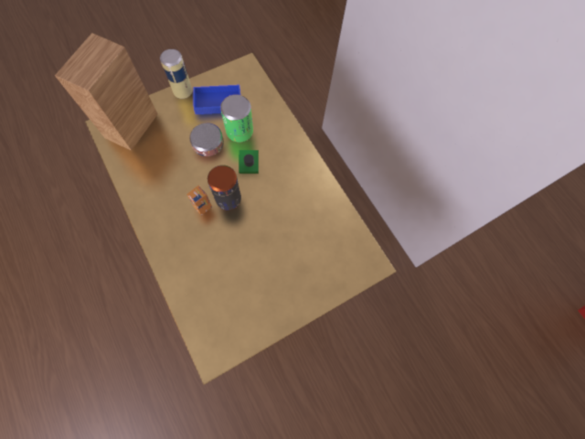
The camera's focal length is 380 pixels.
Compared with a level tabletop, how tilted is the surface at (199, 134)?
0°
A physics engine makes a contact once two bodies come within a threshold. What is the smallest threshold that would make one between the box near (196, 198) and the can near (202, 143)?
0.12 m
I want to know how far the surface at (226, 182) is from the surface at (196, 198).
0.08 m
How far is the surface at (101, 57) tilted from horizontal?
0°
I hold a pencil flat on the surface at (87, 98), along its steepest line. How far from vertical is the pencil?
0°
